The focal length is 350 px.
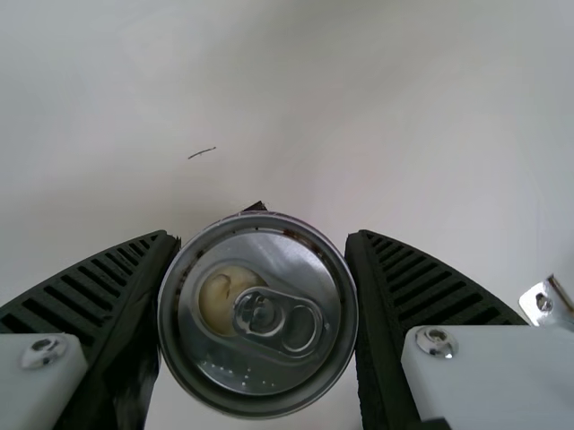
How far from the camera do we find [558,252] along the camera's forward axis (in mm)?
282

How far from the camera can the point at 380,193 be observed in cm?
27.8

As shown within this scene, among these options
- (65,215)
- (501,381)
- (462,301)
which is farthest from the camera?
(65,215)

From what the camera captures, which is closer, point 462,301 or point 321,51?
point 462,301

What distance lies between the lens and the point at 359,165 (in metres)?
0.279

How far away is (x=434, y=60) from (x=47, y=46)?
0.312m

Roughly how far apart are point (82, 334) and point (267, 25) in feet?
0.911

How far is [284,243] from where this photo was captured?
0.345ft

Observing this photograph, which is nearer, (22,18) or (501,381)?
(501,381)

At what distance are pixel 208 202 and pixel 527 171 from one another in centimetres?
26.2

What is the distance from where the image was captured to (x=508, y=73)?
29.8 centimetres

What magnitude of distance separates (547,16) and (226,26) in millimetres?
281

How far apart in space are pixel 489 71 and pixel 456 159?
0.086 metres

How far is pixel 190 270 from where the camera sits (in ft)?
0.336

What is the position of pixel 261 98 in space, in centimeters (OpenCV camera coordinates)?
(-2.1, -8.8, 27.9)

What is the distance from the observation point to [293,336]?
98mm

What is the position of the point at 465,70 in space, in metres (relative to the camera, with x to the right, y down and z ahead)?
(0.151, -0.119, 0.295)

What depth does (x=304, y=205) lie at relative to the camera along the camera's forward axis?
27.2 cm

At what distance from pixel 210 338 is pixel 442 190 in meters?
0.241

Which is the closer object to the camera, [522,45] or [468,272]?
[468,272]

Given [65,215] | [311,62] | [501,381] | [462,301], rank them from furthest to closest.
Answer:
1. [311,62]
2. [65,215]
3. [462,301]
4. [501,381]

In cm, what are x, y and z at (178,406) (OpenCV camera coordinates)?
(-7.8, 14.2, 25.0)

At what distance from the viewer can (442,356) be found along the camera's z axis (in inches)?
2.58
